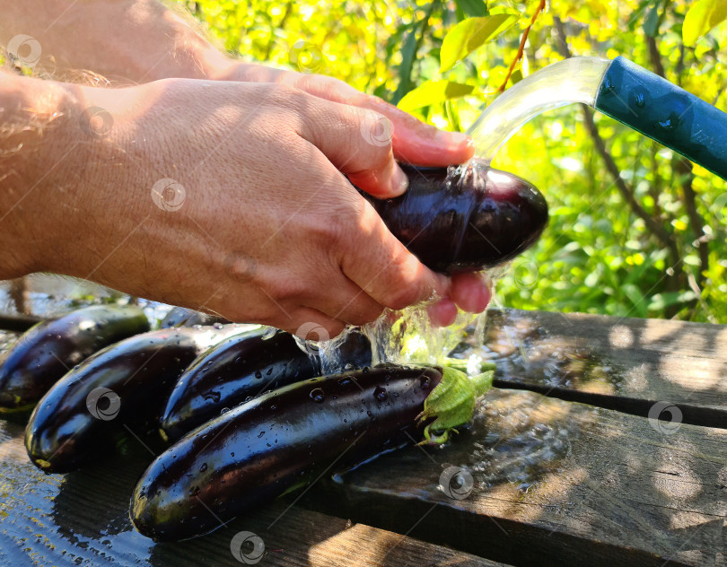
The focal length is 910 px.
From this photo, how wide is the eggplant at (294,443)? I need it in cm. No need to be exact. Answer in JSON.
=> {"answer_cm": 4}
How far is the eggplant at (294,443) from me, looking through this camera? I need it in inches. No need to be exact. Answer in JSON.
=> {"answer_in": 15}
